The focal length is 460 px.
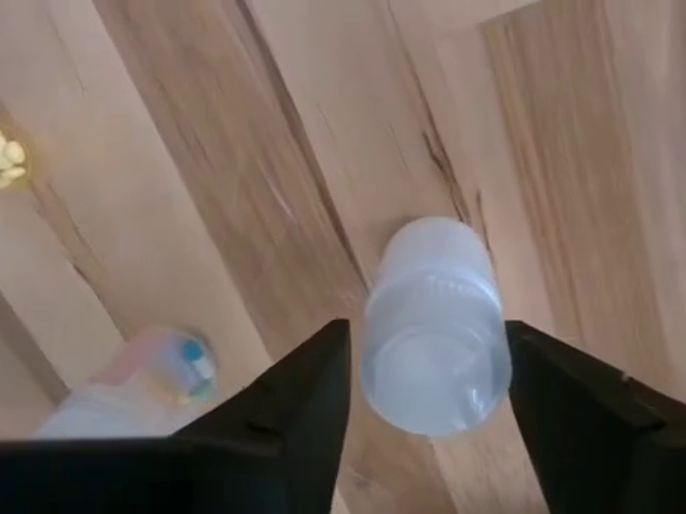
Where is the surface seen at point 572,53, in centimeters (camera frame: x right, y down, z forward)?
(6.1, -5.5, 11.8)

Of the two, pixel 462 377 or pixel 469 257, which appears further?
pixel 469 257

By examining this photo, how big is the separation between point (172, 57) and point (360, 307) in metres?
0.10

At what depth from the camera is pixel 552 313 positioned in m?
0.14

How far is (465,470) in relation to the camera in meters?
0.17

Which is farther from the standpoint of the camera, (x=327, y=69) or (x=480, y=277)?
(x=327, y=69)

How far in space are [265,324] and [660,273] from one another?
0.13m

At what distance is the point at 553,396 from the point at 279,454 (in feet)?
0.16

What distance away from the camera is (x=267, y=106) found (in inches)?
5.52

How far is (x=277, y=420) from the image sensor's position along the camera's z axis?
0.205 feet

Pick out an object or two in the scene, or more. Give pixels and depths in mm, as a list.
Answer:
- bottle [433,347]: 90 mm

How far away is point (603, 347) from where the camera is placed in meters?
0.14

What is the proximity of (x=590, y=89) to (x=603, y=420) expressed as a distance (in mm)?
95

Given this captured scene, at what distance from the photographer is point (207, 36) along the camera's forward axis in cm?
13.7

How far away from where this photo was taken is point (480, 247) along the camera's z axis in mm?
135

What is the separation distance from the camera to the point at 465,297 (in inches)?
3.73

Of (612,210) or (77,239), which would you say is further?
(77,239)

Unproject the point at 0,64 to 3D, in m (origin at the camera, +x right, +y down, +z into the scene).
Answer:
(-0.105, -0.059, 0.154)
